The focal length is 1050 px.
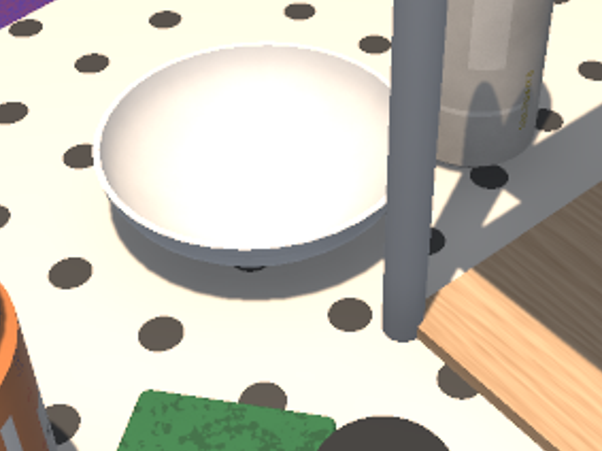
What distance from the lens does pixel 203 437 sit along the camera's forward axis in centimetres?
38.2

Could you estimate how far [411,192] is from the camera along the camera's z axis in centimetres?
38.3

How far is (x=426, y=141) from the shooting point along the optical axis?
0.37m

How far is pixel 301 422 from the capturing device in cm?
38.4

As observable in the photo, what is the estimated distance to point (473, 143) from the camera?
50.2 cm

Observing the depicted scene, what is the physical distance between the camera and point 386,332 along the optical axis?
44.5cm
